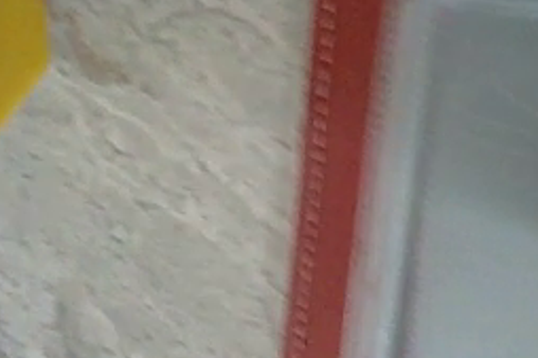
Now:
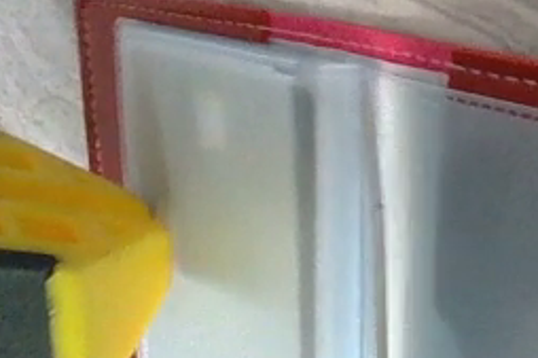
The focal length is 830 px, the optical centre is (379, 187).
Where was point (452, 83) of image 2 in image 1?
out of view
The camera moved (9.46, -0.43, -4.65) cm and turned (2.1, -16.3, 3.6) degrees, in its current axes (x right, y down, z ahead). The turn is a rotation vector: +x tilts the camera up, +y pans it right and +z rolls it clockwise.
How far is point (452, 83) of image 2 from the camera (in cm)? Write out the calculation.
Same point in image 1: out of view, so can't triangulate
Estimated depth ≈ 12.2 cm
